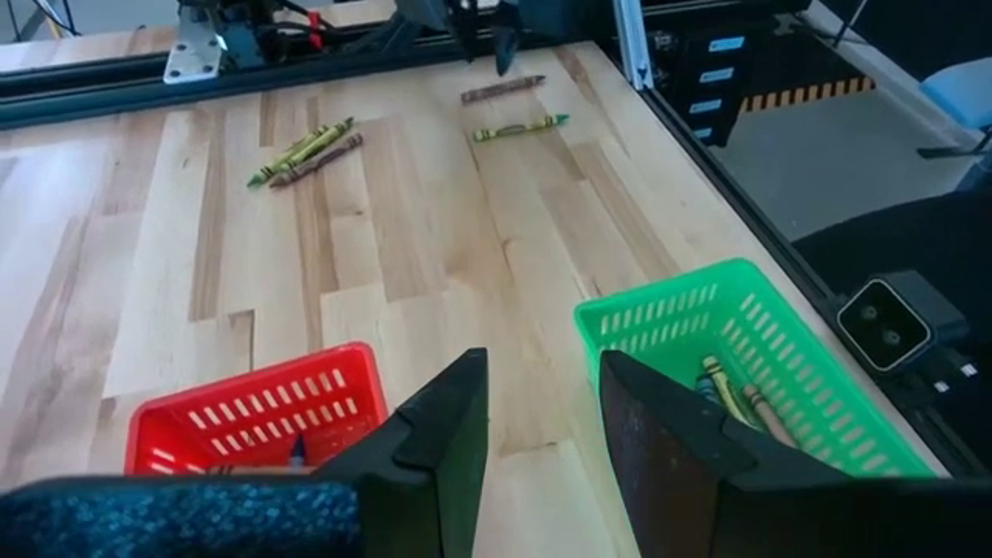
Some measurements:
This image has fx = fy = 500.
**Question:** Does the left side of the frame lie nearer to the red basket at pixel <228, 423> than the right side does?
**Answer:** yes

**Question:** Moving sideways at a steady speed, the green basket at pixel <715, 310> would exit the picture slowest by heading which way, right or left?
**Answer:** left

